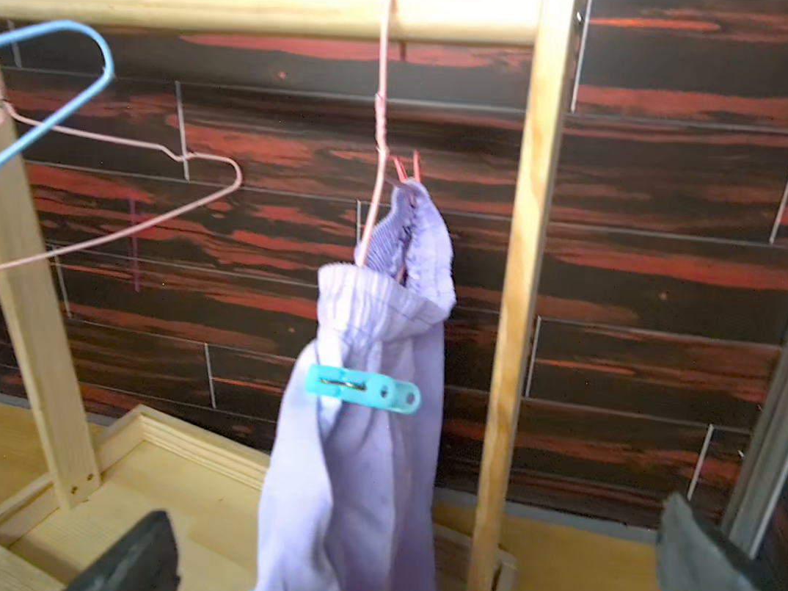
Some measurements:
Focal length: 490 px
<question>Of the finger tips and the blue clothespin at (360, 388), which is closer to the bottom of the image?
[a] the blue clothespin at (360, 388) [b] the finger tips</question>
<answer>b</answer>
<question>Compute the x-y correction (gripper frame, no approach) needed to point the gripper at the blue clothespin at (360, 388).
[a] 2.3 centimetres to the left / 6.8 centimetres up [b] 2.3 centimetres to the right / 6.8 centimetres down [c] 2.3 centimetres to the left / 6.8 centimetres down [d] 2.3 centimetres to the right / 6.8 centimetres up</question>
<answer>c</answer>
